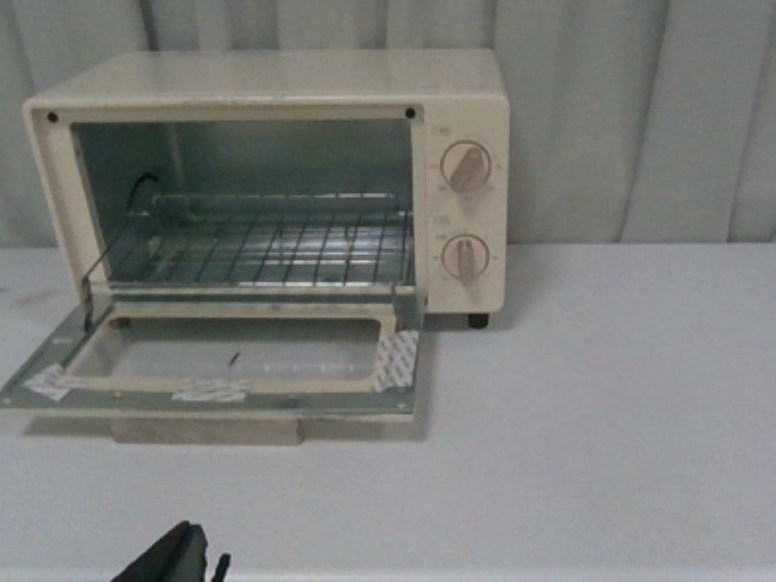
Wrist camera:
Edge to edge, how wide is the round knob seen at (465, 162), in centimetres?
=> It's about 3.6 centimetres across.
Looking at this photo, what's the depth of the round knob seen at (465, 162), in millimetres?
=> Looks like 584 millimetres.
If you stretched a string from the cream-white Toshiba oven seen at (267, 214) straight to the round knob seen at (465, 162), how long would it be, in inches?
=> approx 10.8 inches
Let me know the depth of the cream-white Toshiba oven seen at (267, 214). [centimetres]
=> 78.4 centimetres.
